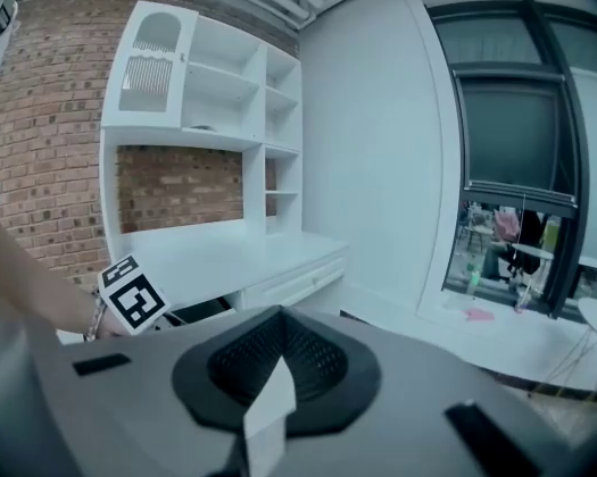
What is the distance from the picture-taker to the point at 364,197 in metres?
1.04

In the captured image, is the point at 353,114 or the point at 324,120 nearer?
the point at 353,114

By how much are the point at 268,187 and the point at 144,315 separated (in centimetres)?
113.2

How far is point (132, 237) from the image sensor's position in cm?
61.7

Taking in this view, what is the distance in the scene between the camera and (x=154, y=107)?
0.39 meters

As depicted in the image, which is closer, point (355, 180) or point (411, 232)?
point (411, 232)

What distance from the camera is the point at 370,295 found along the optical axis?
1.13 metres

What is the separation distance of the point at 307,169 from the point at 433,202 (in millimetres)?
907

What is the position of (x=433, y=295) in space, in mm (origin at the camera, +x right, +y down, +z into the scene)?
(781, 340, 842)

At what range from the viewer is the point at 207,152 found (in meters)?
0.84

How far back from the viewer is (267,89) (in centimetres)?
71.0

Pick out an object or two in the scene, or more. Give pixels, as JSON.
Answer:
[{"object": "tall dark-framed windows", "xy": [512, 151]}]

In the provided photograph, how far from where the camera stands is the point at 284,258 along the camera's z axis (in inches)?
25.80

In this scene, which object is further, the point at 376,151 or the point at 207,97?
the point at 376,151

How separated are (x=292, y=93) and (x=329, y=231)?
98.7 centimetres

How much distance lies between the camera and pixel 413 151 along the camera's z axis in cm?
78.5

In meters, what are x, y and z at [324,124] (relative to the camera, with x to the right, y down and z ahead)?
(0.203, -0.836, 1.103)

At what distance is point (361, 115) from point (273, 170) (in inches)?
27.82
